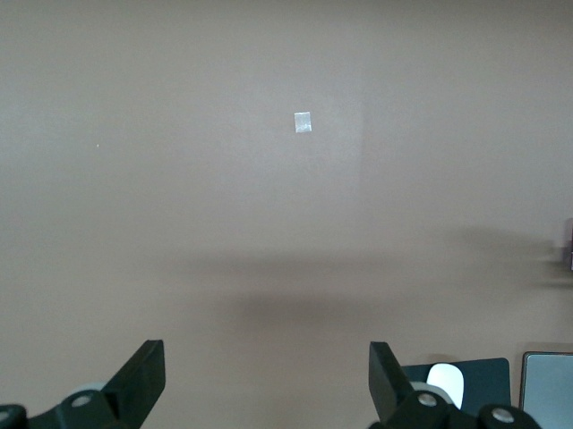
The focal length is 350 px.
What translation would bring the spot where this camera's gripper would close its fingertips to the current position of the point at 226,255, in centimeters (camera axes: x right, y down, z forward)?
(-9.1, -0.3, 39.2)

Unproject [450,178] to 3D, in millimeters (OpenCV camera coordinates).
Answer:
(250, -62, 534)

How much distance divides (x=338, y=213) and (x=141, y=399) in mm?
445

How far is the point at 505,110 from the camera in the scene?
0.521 meters

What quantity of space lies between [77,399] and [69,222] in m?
0.543

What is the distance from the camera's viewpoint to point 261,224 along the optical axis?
0.550 m

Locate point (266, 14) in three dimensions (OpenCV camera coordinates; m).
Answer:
(-0.034, -0.305, 0.515)

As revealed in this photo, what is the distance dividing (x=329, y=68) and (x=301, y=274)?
12.67 inches

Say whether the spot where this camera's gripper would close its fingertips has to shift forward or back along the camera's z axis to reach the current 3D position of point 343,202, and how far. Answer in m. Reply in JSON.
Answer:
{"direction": "forward", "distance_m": 0.379}

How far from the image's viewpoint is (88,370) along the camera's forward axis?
583 millimetres

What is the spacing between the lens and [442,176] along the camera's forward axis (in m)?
0.534

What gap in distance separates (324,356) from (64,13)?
0.672 m

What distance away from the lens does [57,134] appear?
54.5cm

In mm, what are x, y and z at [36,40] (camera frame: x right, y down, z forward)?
(-389, -274, 530)

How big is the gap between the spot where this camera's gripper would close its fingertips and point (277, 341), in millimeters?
428

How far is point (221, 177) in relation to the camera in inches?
21.43

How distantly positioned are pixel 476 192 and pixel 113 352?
646mm

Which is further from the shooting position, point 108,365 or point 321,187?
point 108,365

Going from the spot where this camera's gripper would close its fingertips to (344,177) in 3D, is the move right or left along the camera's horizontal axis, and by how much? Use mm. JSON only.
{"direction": "right", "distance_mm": 96}

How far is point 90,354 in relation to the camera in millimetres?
580

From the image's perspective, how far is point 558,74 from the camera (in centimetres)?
51.3

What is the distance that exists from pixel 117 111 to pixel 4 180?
0.219 metres

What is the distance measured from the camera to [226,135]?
21.15 inches

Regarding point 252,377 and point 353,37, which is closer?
point 353,37

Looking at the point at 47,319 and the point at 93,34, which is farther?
the point at 47,319
